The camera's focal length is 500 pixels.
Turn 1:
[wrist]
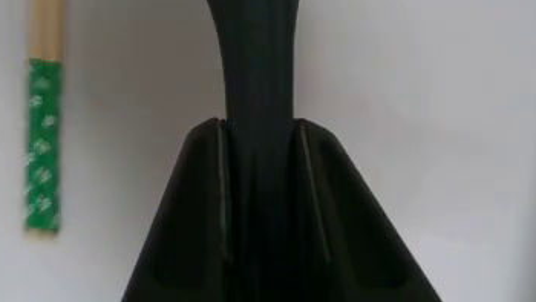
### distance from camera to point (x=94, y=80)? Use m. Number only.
0.22

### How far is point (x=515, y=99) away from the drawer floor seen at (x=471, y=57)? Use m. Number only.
0.03

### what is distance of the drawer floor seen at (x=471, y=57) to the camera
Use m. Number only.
0.25

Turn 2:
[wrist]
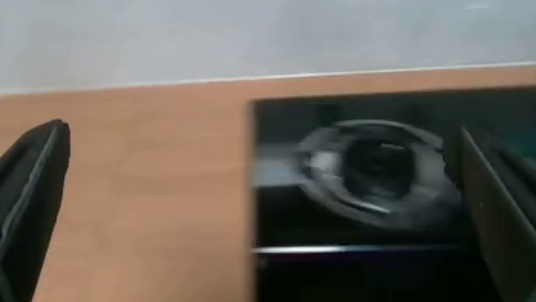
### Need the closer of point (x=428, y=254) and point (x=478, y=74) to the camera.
point (x=428, y=254)

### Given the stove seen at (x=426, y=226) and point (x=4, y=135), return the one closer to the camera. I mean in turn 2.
stove seen at (x=426, y=226)

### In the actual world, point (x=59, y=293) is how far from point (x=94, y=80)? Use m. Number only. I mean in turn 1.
0.10

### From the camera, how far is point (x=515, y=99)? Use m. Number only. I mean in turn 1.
0.25

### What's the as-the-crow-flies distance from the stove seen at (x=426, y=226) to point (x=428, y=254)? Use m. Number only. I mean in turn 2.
0.04

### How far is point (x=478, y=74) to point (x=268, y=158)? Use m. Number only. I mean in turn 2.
0.41

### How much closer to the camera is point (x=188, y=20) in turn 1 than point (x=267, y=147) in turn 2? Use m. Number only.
0.48

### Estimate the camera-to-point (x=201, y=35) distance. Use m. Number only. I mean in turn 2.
0.82

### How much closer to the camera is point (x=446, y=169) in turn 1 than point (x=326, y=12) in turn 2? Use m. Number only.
0.56

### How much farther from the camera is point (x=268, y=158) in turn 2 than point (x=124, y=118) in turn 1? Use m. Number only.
0.46

